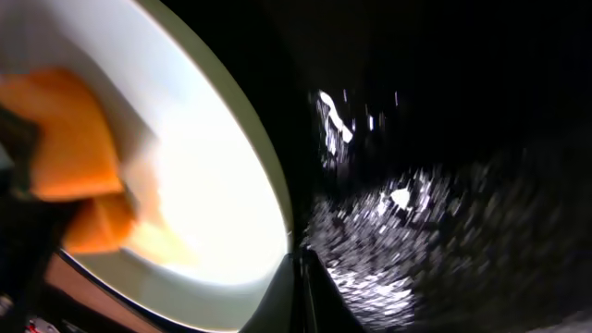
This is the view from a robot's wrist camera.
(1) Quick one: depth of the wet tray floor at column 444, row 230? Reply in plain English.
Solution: In this image, the depth of the wet tray floor at column 444, row 230 is roughly 0.096 meters.
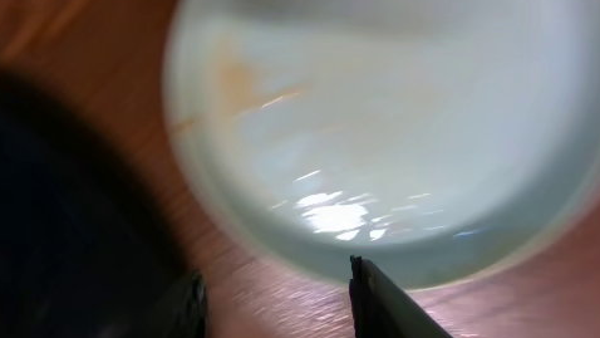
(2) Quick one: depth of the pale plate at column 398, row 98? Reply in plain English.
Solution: In this image, the depth of the pale plate at column 398, row 98 is roughly 0.197 meters.
